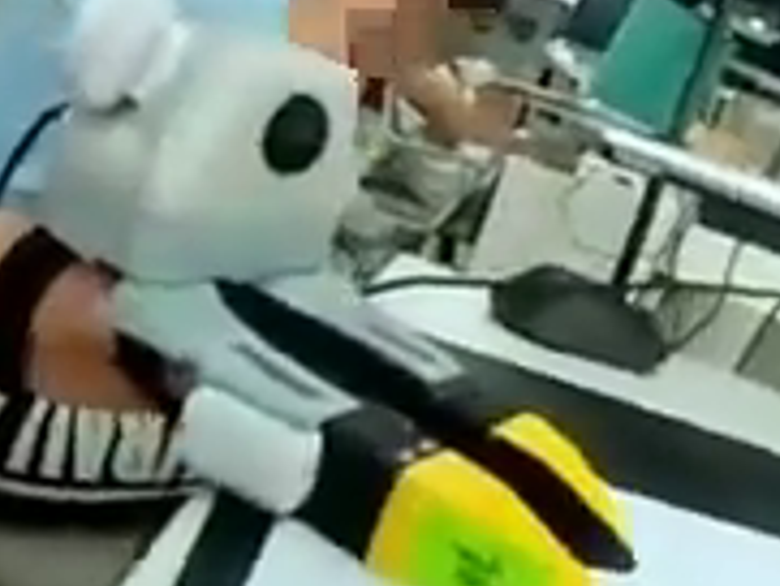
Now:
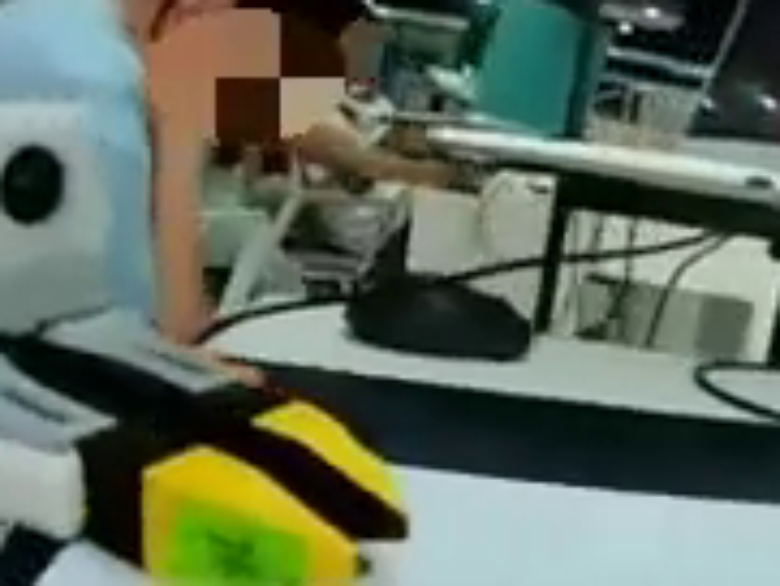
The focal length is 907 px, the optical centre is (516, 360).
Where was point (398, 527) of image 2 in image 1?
[625, 560]
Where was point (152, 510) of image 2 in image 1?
[398, 508]
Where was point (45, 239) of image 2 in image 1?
[293, 191]
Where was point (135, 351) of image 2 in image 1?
[353, 321]
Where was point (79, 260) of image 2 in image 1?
[308, 221]
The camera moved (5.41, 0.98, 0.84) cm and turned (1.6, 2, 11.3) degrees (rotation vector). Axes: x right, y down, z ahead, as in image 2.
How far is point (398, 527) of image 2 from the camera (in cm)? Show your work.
Match in image 1: (625, 560)
Lens distortion: small
Without the rotation = (625, 560) rotated by (-1.6, -2, -11.3) degrees = (633, 563)
Shift in x = 633 − 398 = 235 px
Pixels from centre = 633 − 516 = 117 px
Depth = (focal length × move right − pixels from centre × move ahead) ÷ shift = (907 × 5.41 − 117 × 0.84) ÷ 235 = (4906.87 − 98.28) ÷ 235 = 4808.59 ÷ 235 = 20.5 cm
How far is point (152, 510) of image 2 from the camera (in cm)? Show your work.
Match in image 1: (398, 508)
Lens distortion: too large to triangulate
Depth by eye ≈ 18.3 cm
